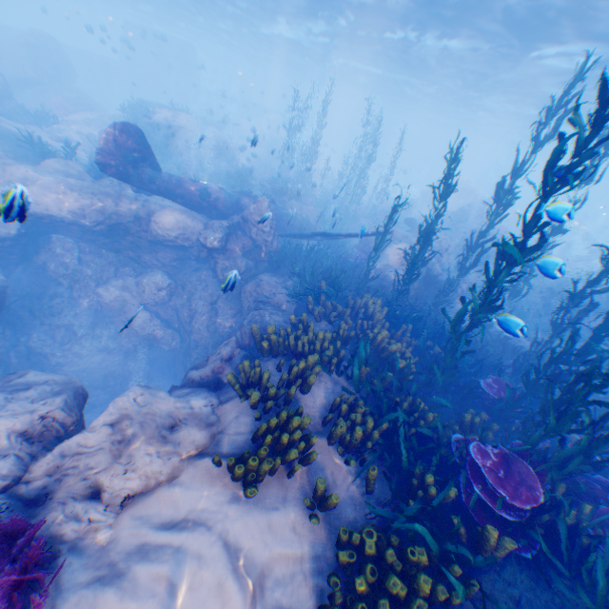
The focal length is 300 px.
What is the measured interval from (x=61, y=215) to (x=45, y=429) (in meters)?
9.61

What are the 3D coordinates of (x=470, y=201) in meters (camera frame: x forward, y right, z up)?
(30.67, 16.73, 10.40)

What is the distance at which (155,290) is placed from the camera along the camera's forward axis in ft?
40.9

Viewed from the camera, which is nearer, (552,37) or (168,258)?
(168,258)

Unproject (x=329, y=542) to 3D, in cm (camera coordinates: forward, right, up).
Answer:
(432, 36, -339)

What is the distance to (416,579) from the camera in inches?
141

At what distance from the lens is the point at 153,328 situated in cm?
1272

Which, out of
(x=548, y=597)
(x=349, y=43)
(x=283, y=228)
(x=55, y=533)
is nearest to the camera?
(x=55, y=533)

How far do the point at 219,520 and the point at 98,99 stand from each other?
54093mm

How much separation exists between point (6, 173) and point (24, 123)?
40.6 ft

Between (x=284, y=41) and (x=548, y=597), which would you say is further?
(x=284, y=41)

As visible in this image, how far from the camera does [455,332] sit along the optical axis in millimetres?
6730

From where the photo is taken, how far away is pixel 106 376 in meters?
13.6

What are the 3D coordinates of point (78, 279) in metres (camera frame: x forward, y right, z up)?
(12.51, -9.28, 1.04)

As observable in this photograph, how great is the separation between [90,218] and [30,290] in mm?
4432

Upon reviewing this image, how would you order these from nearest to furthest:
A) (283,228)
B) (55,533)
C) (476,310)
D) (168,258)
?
(55,533) → (476,310) → (168,258) → (283,228)

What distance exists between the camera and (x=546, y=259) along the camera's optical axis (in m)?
6.20

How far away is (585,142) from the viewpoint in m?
4.62

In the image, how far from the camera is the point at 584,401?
451 cm

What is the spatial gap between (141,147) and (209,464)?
422 inches

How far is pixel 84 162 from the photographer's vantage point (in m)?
16.5

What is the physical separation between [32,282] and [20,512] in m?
12.5

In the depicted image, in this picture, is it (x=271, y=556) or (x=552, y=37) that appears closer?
(x=271, y=556)
